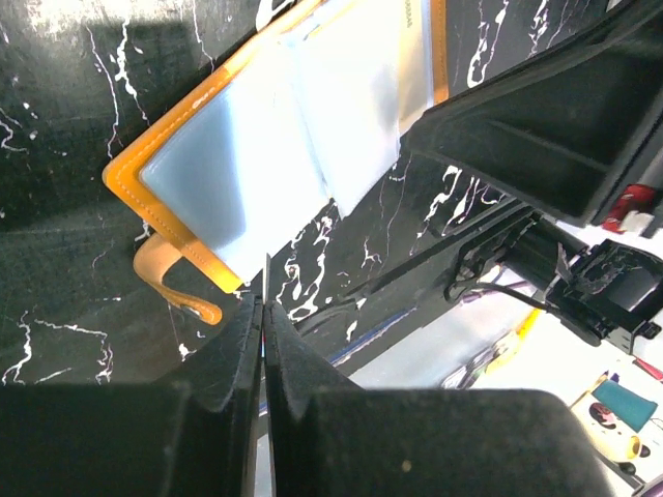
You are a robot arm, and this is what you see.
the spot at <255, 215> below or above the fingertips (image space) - above
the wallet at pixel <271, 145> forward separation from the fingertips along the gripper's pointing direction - 6.8 centimeters
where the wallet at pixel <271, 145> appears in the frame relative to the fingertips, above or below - above
